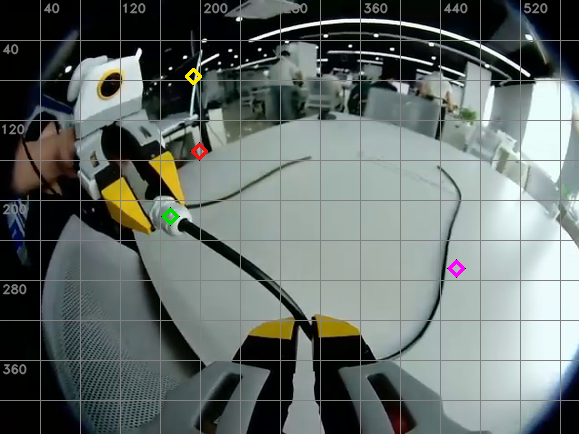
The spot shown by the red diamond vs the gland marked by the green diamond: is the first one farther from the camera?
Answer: yes
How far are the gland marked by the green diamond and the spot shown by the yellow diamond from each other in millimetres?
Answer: 599 mm
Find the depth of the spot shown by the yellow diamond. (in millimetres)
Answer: 394 mm
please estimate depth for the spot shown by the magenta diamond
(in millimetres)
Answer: 222 mm
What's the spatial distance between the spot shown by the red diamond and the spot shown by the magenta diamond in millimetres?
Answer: 2128 mm
